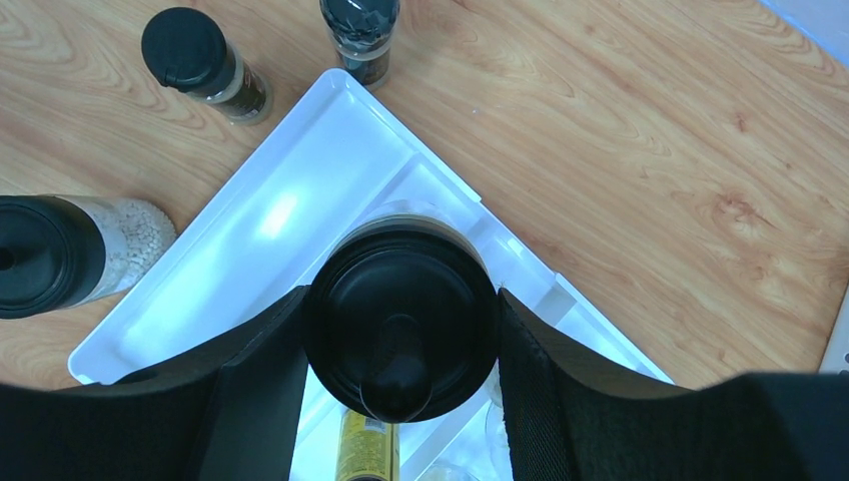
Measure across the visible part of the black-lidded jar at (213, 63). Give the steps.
True size ≈ 3.6 cm
Opposite edges: (181, 91), (234, 46)
Size in the image = √((234 − 181)² + (91 − 46)²) = 70 px
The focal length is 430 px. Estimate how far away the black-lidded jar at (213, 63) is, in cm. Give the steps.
Distance from the camera = focal length × true size ÷ size in the image = 430 × 3.6 ÷ 70 = 22.1 cm
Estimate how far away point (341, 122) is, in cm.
32.4
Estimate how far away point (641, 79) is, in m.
0.34
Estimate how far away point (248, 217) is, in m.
0.32
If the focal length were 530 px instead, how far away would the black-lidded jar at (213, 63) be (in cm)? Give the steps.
Distance from the camera = focal length × true size ÷ size in the image = 530 × 3.6 ÷ 70 = 27.3 cm
